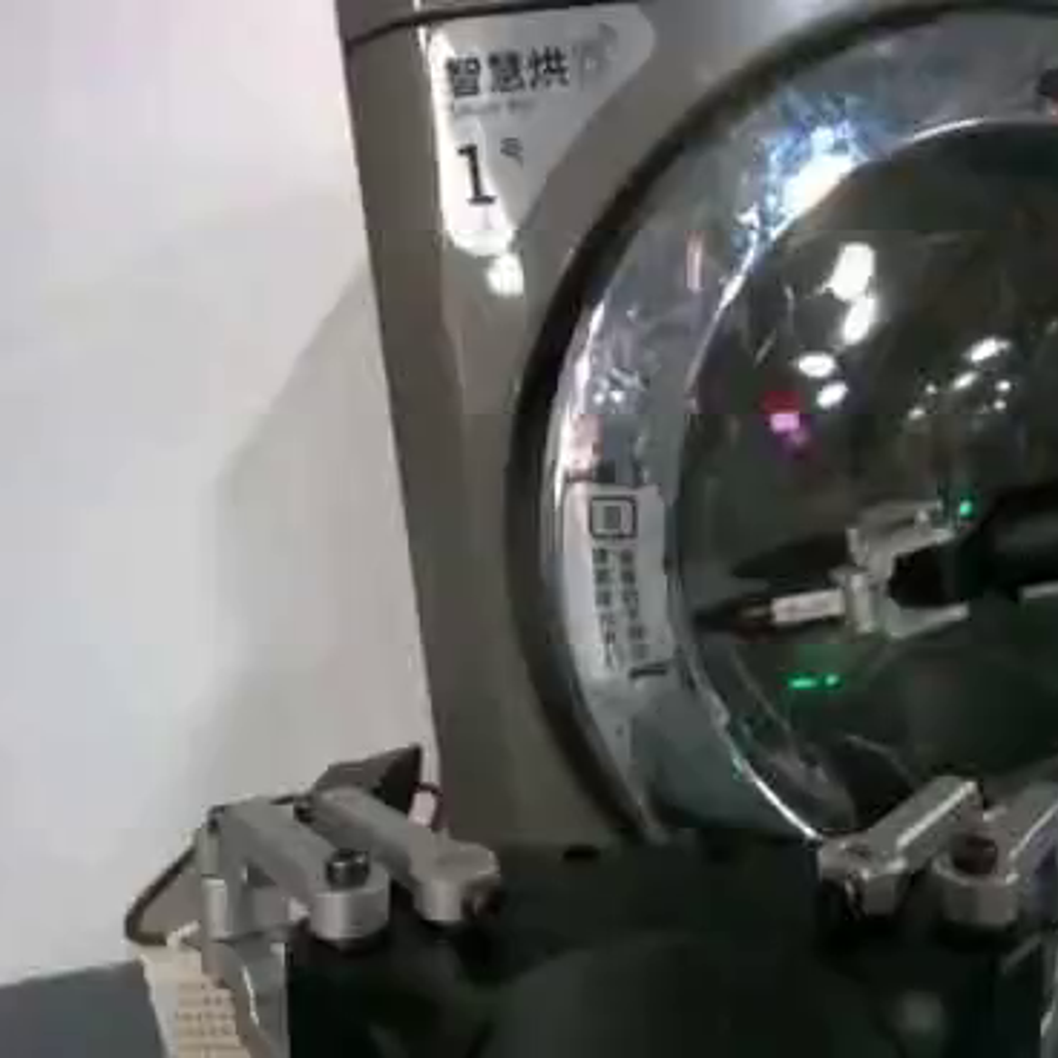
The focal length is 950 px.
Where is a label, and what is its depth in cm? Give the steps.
Position in the image: (622, 633)
Endpoints: (608, 487), (624, 679)
Apparent span = √((624 − 608)² + (679 − 487)²) = 193 px
Actual span ≈ 10.5 cm
Depth = focal length × actual span ÷ apparent span = 950 × 10.5 ÷ 193 = 51.7 cm
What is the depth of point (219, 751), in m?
1.28
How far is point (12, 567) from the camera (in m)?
1.27
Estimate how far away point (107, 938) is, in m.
1.28
